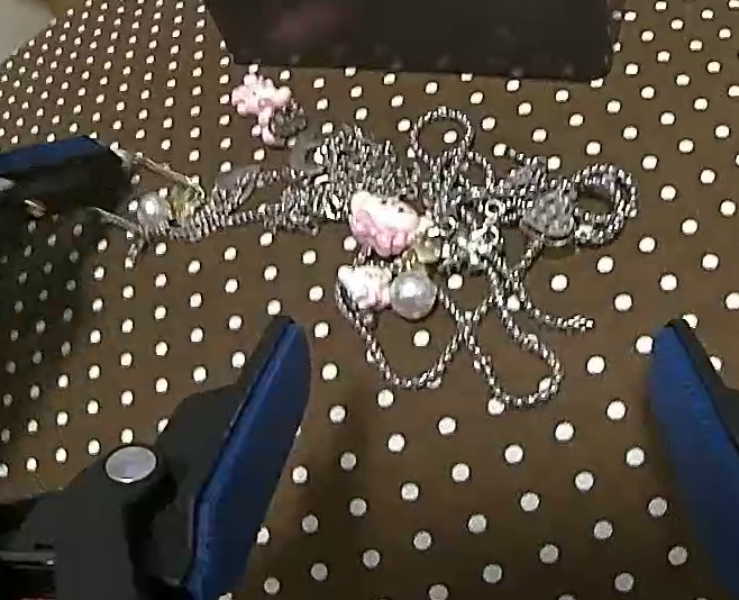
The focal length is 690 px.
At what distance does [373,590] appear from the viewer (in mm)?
139

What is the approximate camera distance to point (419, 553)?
0.461ft

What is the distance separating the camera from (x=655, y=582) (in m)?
0.12

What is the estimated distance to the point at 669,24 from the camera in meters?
0.20

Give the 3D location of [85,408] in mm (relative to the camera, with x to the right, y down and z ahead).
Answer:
(-81, 34, 186)

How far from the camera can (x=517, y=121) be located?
19.3 centimetres

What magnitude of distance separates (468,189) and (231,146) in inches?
3.43

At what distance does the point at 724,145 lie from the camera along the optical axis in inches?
6.54

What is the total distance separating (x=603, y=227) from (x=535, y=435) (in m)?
0.06

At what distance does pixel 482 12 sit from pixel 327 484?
134 mm

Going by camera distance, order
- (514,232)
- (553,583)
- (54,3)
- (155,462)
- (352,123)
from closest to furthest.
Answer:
(155,462), (553,583), (514,232), (352,123), (54,3)

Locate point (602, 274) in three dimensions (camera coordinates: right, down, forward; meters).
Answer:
(0.055, -0.005, 0.160)

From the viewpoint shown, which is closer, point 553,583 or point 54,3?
point 553,583

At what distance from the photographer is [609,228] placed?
0.16m

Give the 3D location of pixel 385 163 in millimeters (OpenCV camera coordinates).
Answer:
(4, -39, 196)

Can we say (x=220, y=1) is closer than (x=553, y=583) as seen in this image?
No

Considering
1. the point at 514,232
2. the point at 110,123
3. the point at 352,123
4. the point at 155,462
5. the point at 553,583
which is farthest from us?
the point at 110,123

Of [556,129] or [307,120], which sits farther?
[307,120]

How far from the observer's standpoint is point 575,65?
18.9 cm

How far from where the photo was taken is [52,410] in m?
0.19

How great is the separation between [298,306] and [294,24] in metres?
0.10

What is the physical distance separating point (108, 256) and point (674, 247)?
169mm

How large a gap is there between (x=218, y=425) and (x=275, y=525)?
0.07 m
